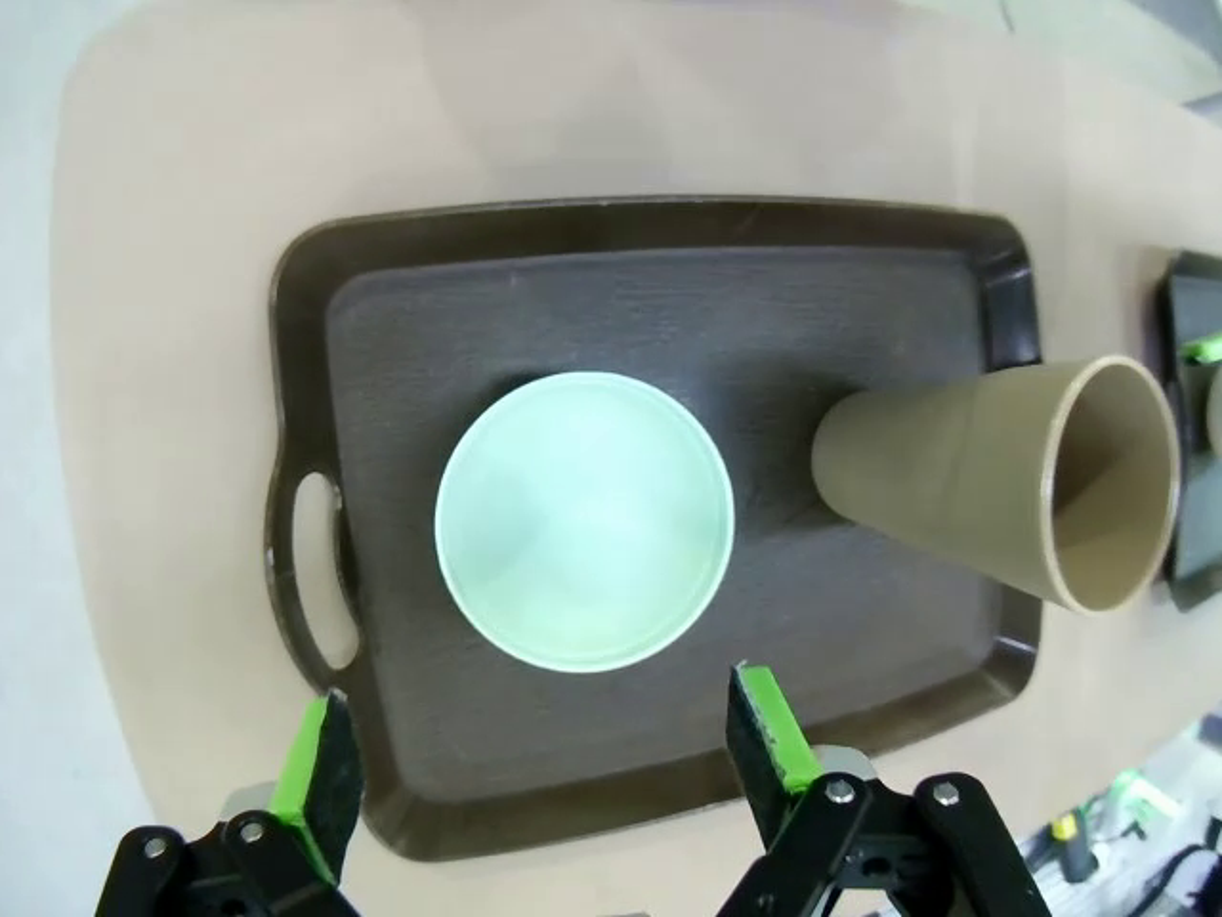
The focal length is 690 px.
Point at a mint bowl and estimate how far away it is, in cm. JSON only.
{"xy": [583, 522], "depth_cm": 30.3}
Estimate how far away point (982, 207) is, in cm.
35.4
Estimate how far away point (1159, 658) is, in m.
0.437
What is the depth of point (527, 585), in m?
0.295
